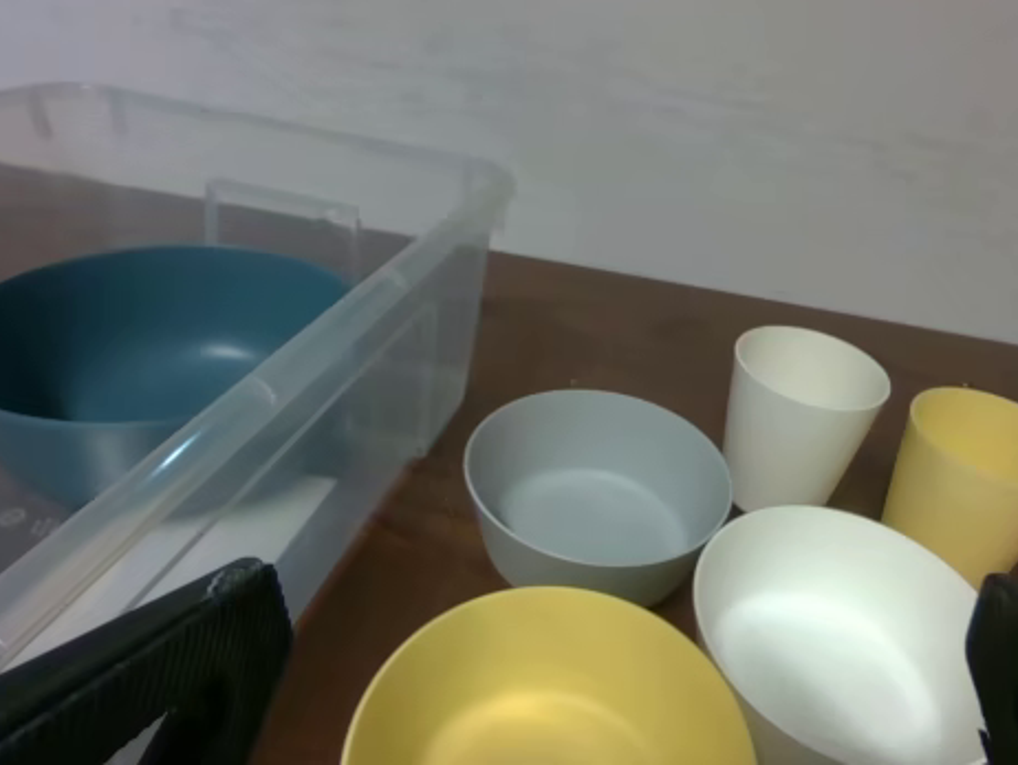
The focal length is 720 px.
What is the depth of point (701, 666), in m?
0.235
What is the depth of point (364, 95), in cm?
56.8
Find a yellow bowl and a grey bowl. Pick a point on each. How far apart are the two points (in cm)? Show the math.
Yellow bowl: pixel (547, 675), depth: about 26.2 cm
Grey bowl: pixel (596, 475), depth: about 38.0 cm
Gap in the image plane: about 5.8 cm
Depth gap = 38.0 - 26.2 = 11.8 cm
Distance = sqrt(gap in the image plane^2 + depth gap^2) = sqrt(5.8^2 + 11.8^2) = 13.1 cm
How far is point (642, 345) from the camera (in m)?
0.519
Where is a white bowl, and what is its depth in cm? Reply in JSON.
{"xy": [836, 607], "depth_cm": 31.9}
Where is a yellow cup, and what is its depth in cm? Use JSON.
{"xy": [979, 503], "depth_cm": 29.8}
